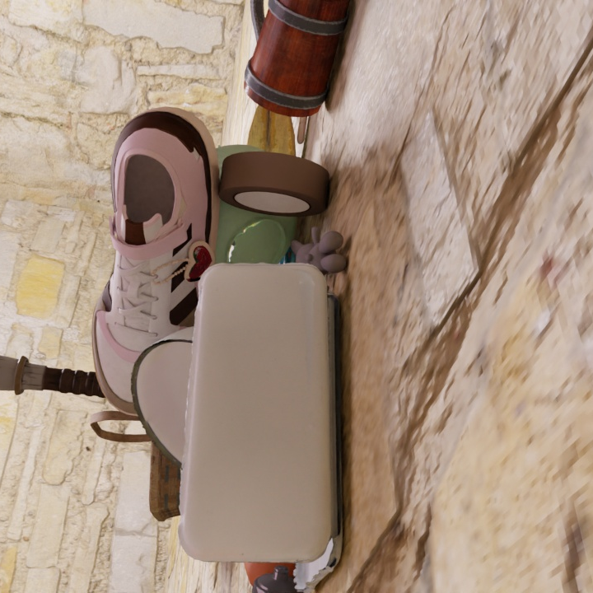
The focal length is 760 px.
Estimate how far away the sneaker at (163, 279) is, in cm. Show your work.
Edges: (169, 107), (132, 413)
Real size parallel to the image plane ~ 26.8 cm
Size in the image = sqrt((169 - 132)**2 + (413 - 107)**2) = 308 px
Depth = focal length * real size / size in the image = 760 * 26.8 / 308 = 66.1 cm
